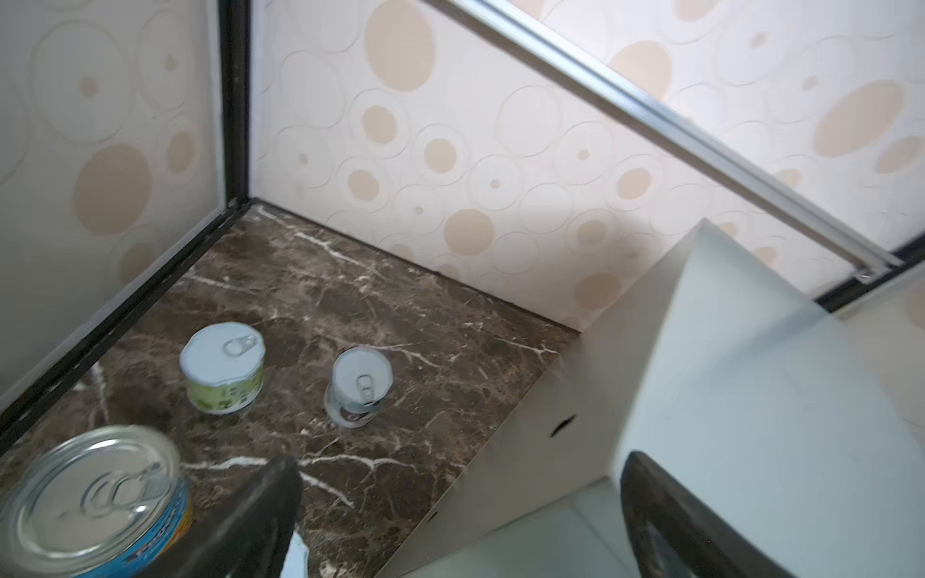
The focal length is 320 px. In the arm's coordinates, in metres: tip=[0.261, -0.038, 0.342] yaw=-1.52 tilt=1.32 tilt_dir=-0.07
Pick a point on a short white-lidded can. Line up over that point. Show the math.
Short white-lidded can: pixel (223, 354)
Going straight down, the gripper lands: below the picture
Error right in the picture ≈ -0.149 m
Error up in the picture ≈ 0.183 m
Picture right, in the arm's axes = (cos(yaw), sin(yaw)) = (cos(-1.52), sin(-1.52)) = (0.051, -0.999)
Picture up, in the arm's axes = (-sin(yaw), cos(yaw)) = (0.999, 0.051)
Move = error right × picture right + error up × picture up = -0.149 × (0.051, -0.999) + 0.183 × (0.999, 0.051) = (0.175, 0.158) m
New position = tip + move = (0.261, -0.038) + (0.175, 0.158) = (0.436, 0.120) m
Length of the move = √(0.175² + 0.158²) = 0.236 m
Lined up before moving (within 0.02 m)? 0.236 ≥ 0.02, so no
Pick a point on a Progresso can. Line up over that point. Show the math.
Progresso can: pixel (98, 508)
Going straight down, the gripper lands: below the picture
Error right in the picture ≈ -0.153 m
Error up in the picture ≈ 0.034 m
Picture right, in the arm's axes = (cos(yaw), sin(yaw)) = (cos(-1.52), sin(-1.52)) = (0.051, -0.999)
Picture up, in the arm's axes = (-sin(yaw), cos(yaw)) = (0.999, 0.051)
Move = error right × picture right + error up × picture up = -0.153 × (0.051, -0.999) + 0.034 × (0.999, 0.051) = (0.026, 0.155) m
New position = tip + move = (0.261, -0.038) + (0.026, 0.155) = (0.287, 0.117) m
Length of the move = √(0.026² + 0.155²) = 0.157 m
Lined up before moving (within 0.02 m)? 0.157 ≥ 0.02, so no
